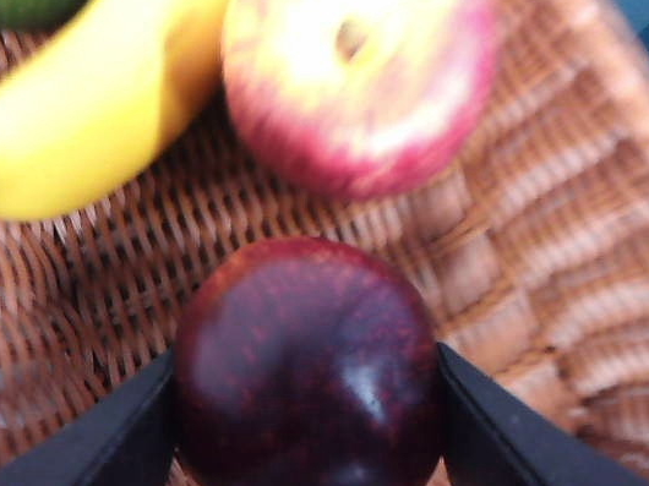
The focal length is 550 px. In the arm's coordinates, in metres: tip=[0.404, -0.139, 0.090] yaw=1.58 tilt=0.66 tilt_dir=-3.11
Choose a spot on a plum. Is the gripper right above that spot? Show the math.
Plum: pixel (306, 381)
Spot straight below the gripper: (313, 361)
Error right in the picture ≈ -0.001 m
Error up in the picture ≈ -0.005 m
Picture right, in the arm's axes = (cos(yaw), sin(yaw)) = (cos(1.58), sin(1.58)) = (-0.009, 1.000)
Picture up, in the arm's axes = (-sin(yaw), cos(yaw)) = (-1.000, -0.009)
Move = error right · picture right + error up · picture up = -0.001 · (-0.009, 1.000) + (-0.005) · (-1.000, -0.009) = (0.005, -0.001) m
Goal = tip + move = (0.404, -0.139) + (0.005, -0.001) = (0.409, -0.140) m
Length of the move = √(0.005² + (-0.001)²) = 0.005 m
Lined up (within 0.02 m)? 0.005 < 0.02, so yes
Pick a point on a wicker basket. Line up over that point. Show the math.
Wicker basket: pixel (545, 240)
Spot straight below the gripper: (313, 361)
Error right in the picture ≈ 0.067 m
Error up in the picture ≈ 0.036 m
Picture right, in the arm's axes = (cos(yaw), sin(yaw)) = (cos(1.58), sin(1.58)) = (-0.009, 1.000)
Picture up, in the arm's axes = (-sin(yaw), cos(yaw)) = (-1.000, -0.009)
Move = error right · picture right + error up · picture up = 0.067 · (-0.009, 1.000) + 0.036 · (-1.000, -0.009) = (-0.037, 0.067) m
Goal = tip + move = (0.404, -0.139) + (-0.037, 0.067) = (0.367, -0.072) m
Length of the move = √((-0.037)² + 0.067²) = 0.077 m
Lined up before the move (within 0.02 m)? 0.077 ≥ 0.02, so no
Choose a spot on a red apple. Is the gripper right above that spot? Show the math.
Red apple: pixel (355, 56)
Spot straight below the gripper: (313, 361)
Error right in the picture ≈ 0.011 m
Error up in the picture ≈ 0.067 m
Picture right, in the arm's axes = (cos(yaw), sin(yaw)) = (cos(1.58), sin(1.58)) = (-0.009, 1.000)
Picture up, in the arm's axes = (-sin(yaw), cos(yaw)) = (-1.000, -0.009)
Move = error right · picture right + error up · picture up = 0.011 · (-0.009, 1.000) + 0.067 · (-1.000, -0.009) = (-0.067, 0.010) m
Goal = tip + move = (0.404, -0.139) + (-0.067, 0.010) = (0.337, -0.129) m
Length of the move = √((-0.067)² + 0.010²) = 0.068 m
Lined up (within 0.02 m)? 0.068 ≥ 0.02, so no
